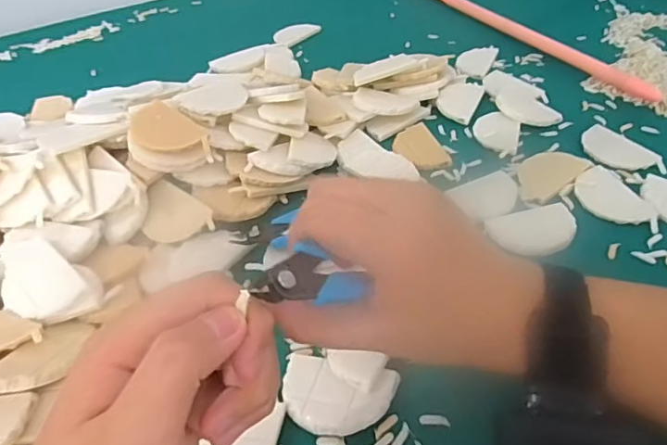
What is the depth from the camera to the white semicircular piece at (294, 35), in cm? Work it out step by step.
Opposite edges: (275, 44), (315, 24)
True size parallel to the image plane ≈ 6.2 cm
Apparent size = √((315 - 275)² + (44 - 24)²) = 45 px
Focal length ≈ 520 px
Distance from the camera = focal length × true size / apparent size = 520 × 6.2 / 45 = 71.6 cm
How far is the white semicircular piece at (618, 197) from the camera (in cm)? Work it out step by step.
Opposite edges: (594, 166), (656, 222)
True size parallel to the image plane ≈ 6.8 cm
Apparent size = √((656 - 594)² + (222 - 166)²) = 84 px
Distance from the camera = focal length × true size / apparent size = 520 × 6.8 / 84 = 42.1 cm
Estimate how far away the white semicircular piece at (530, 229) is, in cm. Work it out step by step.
Opposite edges: (493, 240), (575, 220)
True size parallel to the image plane ≈ 6.6 cm
Apparent size = √((575 - 493)² + (240 - 220)²) = 84 px
Distance from the camera = focal length × true size / apparent size = 520 × 6.6 / 84 = 40.9 cm
